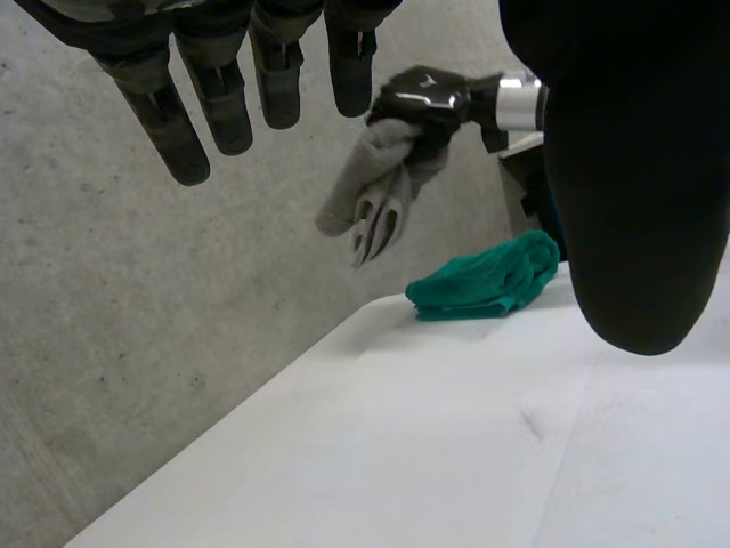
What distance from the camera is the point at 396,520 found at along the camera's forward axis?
35.5 centimetres

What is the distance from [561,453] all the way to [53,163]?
69.8 centimetres

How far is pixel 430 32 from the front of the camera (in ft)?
4.771

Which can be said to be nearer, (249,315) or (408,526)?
(408,526)

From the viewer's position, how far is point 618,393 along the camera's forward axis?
389 millimetres

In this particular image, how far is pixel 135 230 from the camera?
670mm

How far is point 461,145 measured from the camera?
150.5 cm

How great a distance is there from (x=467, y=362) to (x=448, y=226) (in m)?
0.854

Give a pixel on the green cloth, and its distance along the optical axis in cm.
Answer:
(485, 280), 63.0 cm

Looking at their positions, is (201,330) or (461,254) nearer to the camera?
(201,330)

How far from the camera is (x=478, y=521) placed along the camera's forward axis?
1.055 ft

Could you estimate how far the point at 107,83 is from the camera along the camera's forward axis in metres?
0.674

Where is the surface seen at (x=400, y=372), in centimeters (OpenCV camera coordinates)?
(4.7, 12.8, 60.4)

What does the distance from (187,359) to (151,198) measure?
25.8cm

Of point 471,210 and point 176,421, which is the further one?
point 471,210

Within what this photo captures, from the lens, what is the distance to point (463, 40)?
1.627 metres

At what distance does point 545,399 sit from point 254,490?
31.4 cm

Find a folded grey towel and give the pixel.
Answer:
[371,194]

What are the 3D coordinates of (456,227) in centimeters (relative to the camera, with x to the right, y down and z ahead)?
(28.1, -15.5, 139.1)
